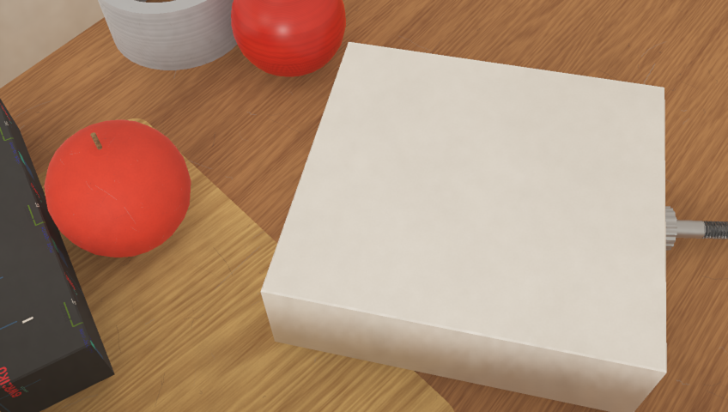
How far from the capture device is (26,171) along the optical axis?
15.53 inches

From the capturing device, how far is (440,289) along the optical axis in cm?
32.6

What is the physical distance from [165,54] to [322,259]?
218 mm

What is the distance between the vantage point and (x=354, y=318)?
1.078 ft

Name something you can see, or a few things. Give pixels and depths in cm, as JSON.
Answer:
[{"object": "box", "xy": [482, 227], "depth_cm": 34.4}]

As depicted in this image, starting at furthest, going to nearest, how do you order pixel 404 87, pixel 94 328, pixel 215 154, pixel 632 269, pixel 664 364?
pixel 215 154
pixel 404 87
pixel 94 328
pixel 632 269
pixel 664 364

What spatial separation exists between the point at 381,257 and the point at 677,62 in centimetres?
27.6

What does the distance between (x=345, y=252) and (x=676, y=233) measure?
0.179 meters

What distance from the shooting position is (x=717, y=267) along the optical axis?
1.289 feet

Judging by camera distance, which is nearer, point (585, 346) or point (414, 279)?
point (585, 346)

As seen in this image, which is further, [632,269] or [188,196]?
[188,196]

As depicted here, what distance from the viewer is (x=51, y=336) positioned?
336mm

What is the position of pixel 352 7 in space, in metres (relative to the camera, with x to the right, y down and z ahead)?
(-0.008, -0.143, 0.521)

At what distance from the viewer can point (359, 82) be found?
15.79 inches

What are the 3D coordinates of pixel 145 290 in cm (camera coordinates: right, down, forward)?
(-11.8, 4.6, 39.1)

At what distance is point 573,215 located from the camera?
0.348 meters

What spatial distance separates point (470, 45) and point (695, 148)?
0.159m

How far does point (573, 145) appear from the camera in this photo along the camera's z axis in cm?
37.2
